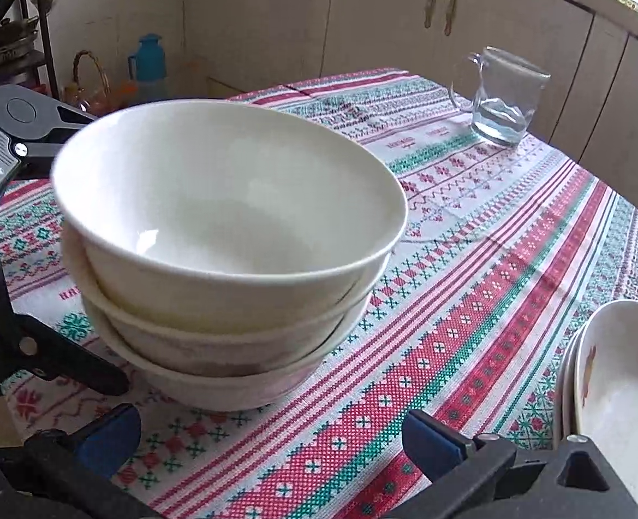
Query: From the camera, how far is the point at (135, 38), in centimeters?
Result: Somewhere near 146.4 centimeters.
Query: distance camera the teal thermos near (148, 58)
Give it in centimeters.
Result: I'd estimate 140.3 centimeters.
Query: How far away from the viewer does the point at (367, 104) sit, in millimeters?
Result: Roughly 431 millimeters.
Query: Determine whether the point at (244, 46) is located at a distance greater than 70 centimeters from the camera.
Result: yes
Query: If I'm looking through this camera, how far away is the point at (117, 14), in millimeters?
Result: Maybe 1338 millimeters.
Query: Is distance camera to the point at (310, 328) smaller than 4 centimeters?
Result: no
